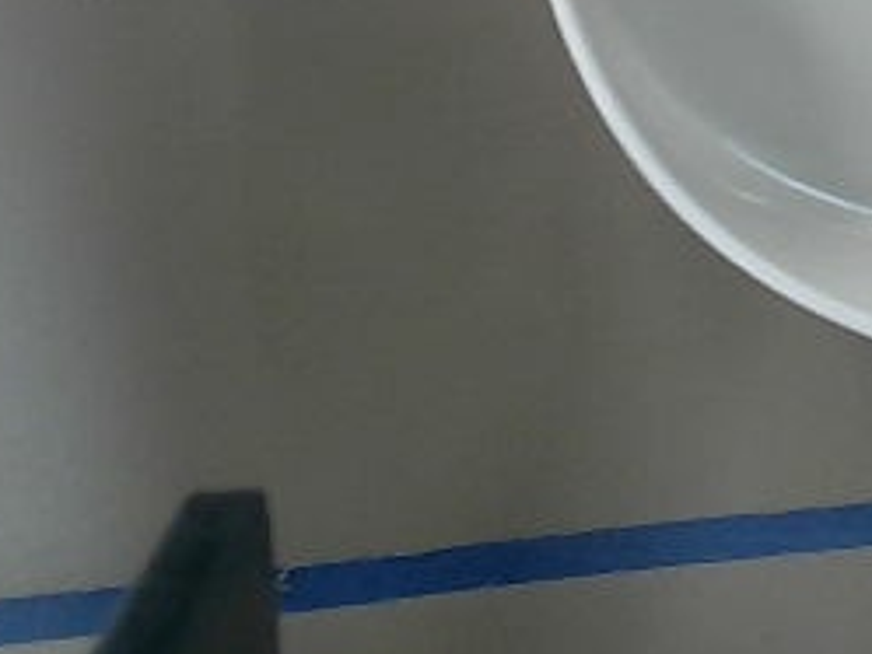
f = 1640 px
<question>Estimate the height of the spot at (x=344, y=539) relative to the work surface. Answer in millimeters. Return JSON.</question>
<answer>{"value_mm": 0}</answer>
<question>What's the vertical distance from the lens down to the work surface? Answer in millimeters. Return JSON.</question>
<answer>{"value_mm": 322}</answer>
